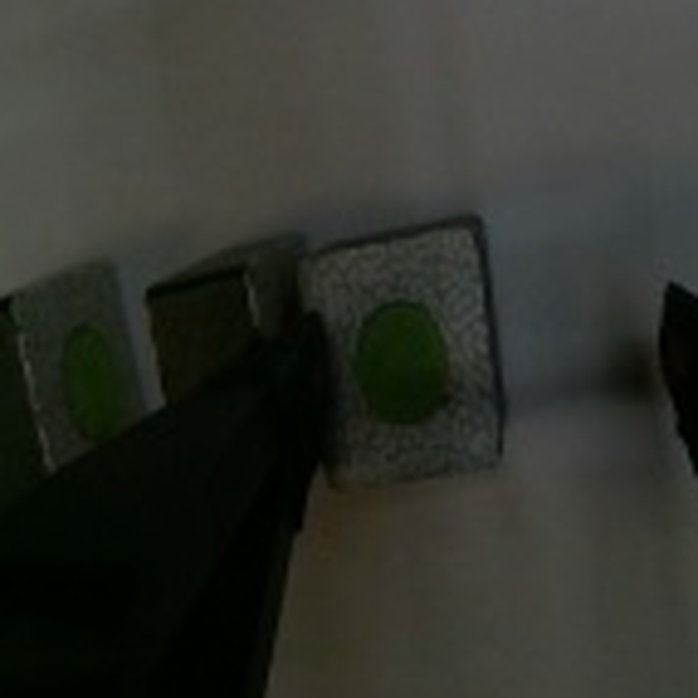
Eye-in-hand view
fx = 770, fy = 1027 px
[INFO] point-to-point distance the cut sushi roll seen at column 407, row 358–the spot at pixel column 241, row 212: 49 millimeters
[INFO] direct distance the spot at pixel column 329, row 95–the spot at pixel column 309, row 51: 8 millimeters
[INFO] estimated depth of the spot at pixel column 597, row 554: 173 millimeters
